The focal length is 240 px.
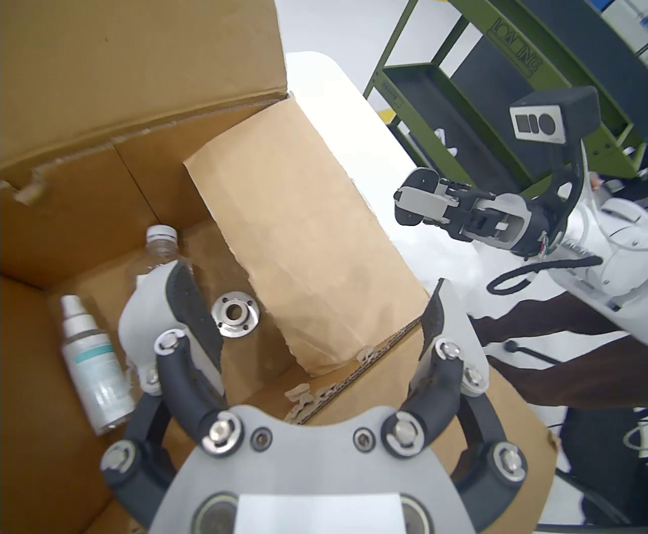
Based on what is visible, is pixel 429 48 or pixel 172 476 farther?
pixel 429 48

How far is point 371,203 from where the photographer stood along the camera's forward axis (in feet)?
1.410

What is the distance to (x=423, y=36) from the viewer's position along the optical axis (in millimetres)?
2064

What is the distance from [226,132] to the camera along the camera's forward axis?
225 millimetres

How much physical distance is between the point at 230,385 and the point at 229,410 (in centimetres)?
25.0

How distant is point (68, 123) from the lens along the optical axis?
6.03 inches

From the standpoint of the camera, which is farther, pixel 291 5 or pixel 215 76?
pixel 291 5

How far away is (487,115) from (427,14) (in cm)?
229.1

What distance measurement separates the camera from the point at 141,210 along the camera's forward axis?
0.248 meters

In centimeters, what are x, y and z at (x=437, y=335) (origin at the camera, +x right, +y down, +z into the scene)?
(4.7, 2.5, 9.1)

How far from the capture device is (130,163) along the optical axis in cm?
19.8

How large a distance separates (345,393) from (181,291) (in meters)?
0.118

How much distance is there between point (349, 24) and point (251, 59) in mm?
2358

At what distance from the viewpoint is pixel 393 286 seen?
19.8 cm

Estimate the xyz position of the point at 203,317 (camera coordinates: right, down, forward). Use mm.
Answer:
(-47, 20, 100)

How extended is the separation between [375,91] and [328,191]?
1767mm

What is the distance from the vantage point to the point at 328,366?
0.631 ft

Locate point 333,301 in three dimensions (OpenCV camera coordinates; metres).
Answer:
(0.015, 0.025, 0.195)

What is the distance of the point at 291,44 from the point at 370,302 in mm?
1955

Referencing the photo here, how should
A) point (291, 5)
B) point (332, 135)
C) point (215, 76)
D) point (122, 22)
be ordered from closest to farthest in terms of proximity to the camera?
point (122, 22), point (215, 76), point (332, 135), point (291, 5)

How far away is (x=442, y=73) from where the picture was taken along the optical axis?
0.954 meters

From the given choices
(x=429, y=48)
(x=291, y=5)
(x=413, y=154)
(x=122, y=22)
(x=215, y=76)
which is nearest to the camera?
(x=122, y=22)

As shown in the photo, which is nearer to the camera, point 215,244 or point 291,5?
point 215,244
